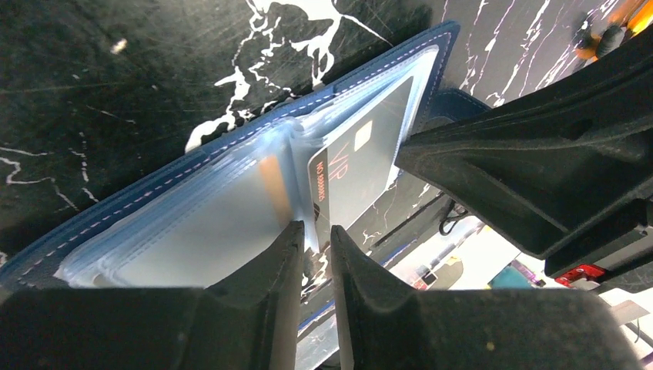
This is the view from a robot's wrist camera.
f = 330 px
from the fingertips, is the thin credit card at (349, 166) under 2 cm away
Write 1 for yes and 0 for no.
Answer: 0
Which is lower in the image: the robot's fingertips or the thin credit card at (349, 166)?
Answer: the robot's fingertips
